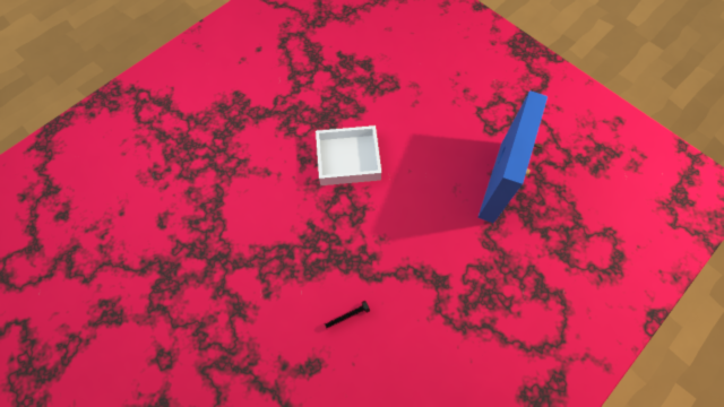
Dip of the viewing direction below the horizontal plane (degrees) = 67
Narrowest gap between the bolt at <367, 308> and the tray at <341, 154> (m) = 0.157
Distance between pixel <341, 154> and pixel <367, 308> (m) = 0.210
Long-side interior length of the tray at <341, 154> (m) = 0.072
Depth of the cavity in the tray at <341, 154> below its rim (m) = 0.018
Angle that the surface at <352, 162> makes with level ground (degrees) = 0
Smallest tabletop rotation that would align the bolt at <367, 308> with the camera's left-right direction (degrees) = 26
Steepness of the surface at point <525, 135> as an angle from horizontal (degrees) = 0
